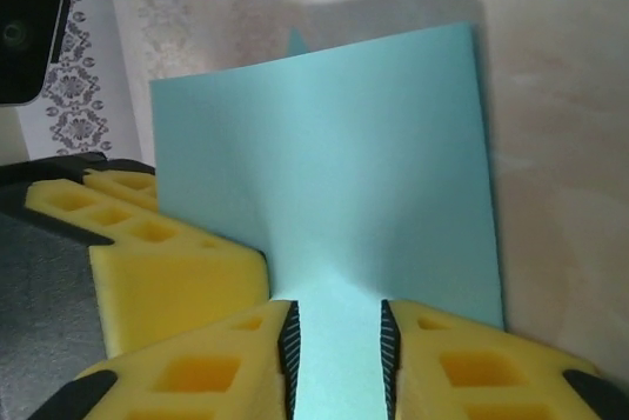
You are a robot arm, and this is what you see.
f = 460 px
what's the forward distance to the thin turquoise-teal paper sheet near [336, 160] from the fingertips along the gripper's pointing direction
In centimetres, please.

1.8 cm.

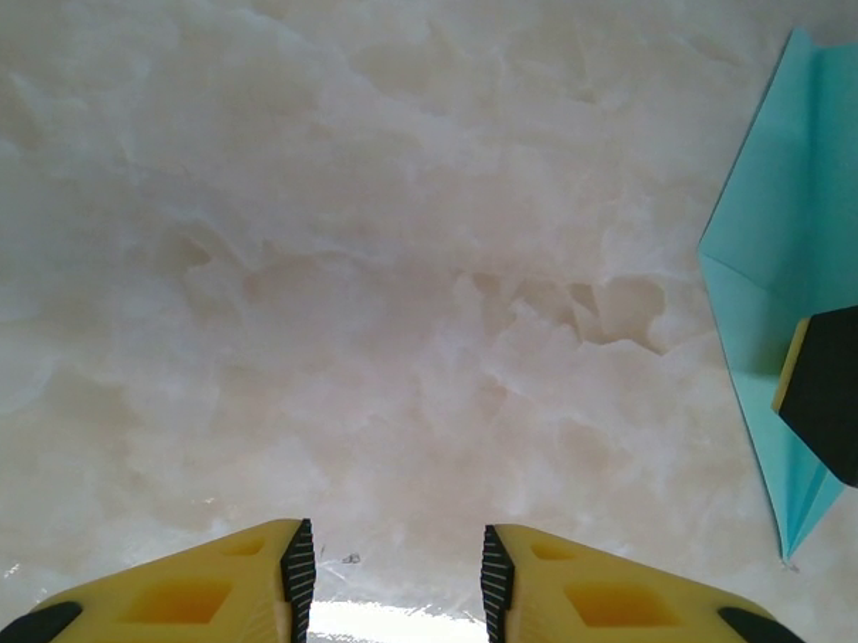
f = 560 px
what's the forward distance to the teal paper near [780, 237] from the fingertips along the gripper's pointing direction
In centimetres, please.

14.7 cm.

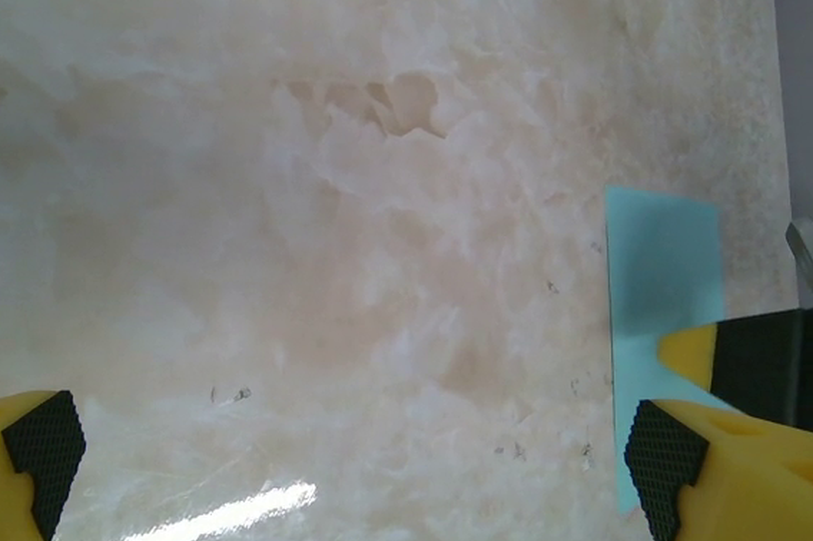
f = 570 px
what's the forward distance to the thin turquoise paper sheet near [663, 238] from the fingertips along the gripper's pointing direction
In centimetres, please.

27.1 cm.

